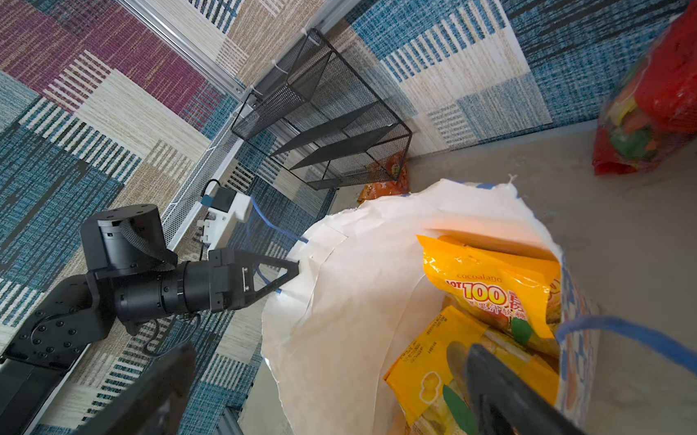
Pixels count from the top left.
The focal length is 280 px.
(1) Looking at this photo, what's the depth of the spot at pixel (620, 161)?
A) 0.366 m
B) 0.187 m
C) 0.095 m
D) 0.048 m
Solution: A) 0.366 m
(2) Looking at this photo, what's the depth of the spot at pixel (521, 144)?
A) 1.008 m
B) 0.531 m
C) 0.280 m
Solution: B) 0.531 m
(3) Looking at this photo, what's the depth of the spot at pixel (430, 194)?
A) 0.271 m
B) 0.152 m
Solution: A) 0.271 m
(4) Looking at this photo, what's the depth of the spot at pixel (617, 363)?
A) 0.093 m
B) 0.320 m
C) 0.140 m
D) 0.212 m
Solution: B) 0.320 m
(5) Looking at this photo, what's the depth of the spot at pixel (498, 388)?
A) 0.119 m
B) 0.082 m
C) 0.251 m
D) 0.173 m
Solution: B) 0.082 m
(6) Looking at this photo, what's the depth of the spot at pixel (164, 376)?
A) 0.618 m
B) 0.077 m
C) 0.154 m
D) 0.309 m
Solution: B) 0.077 m
